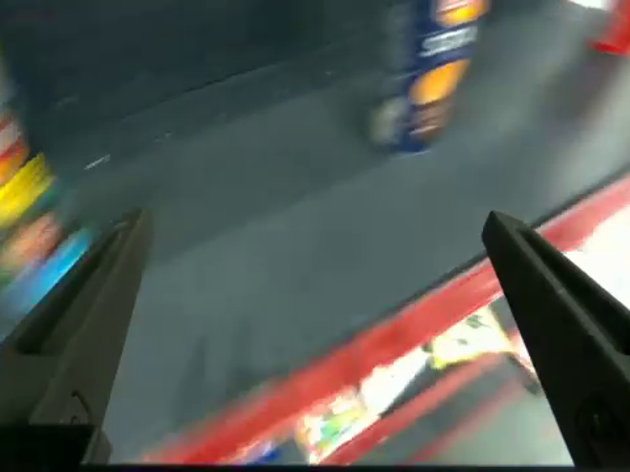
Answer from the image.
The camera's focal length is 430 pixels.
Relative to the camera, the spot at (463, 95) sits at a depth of 52 cm.
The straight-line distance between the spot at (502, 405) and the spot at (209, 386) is 115 cm.
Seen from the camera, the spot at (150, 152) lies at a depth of 45 cm.
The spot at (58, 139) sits 39 cm from the camera.
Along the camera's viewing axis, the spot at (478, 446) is 114 cm out.
